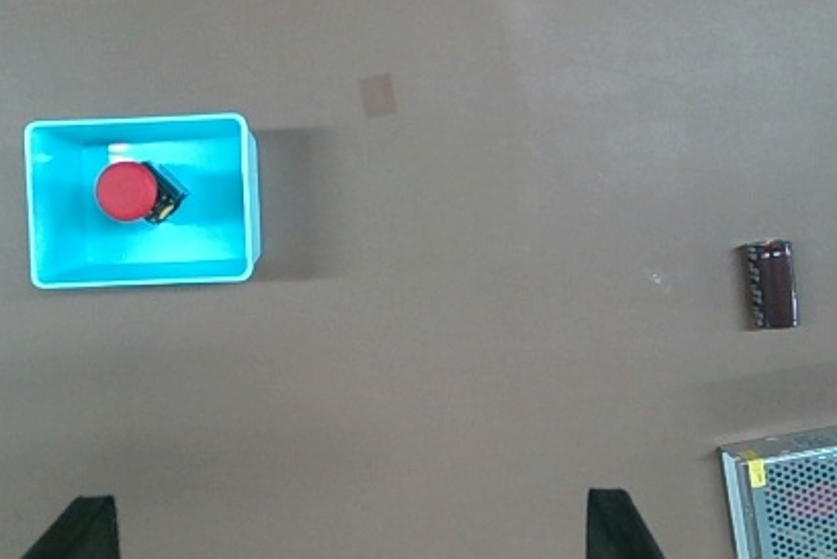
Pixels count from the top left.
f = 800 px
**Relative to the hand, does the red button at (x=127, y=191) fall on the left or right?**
left

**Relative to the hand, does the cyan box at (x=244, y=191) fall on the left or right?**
left

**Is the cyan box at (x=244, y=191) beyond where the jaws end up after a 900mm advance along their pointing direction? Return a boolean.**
False

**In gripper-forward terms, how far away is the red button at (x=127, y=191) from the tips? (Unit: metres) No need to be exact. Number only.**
0.34

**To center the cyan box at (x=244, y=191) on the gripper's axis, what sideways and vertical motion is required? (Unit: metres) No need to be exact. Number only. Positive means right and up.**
(-0.10, 0.04)

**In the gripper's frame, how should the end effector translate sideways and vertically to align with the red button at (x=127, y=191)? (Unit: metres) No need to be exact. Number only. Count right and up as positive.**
(-0.17, 0.05)

